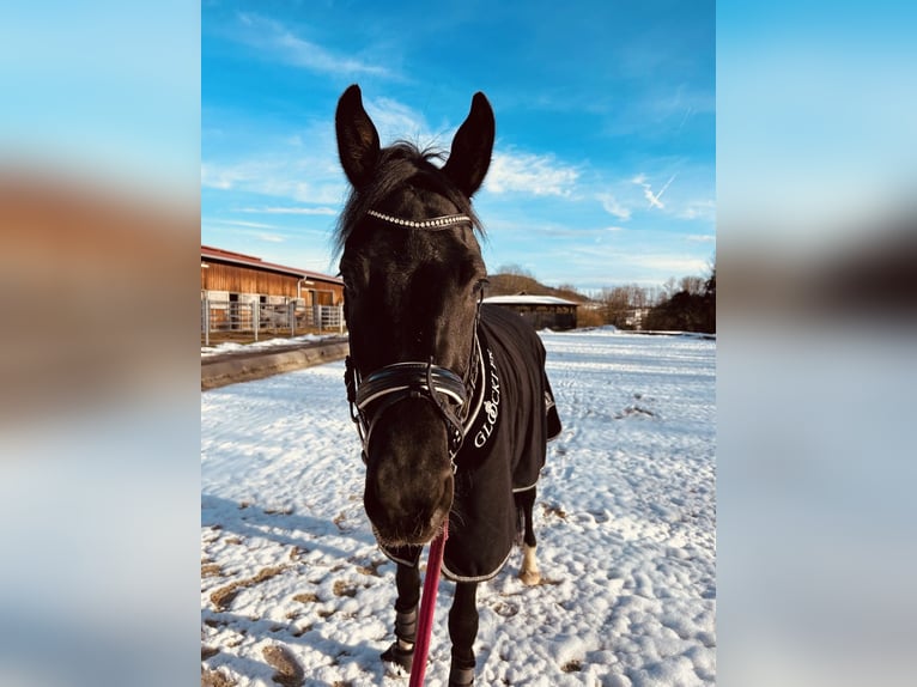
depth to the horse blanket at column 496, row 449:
204 centimetres
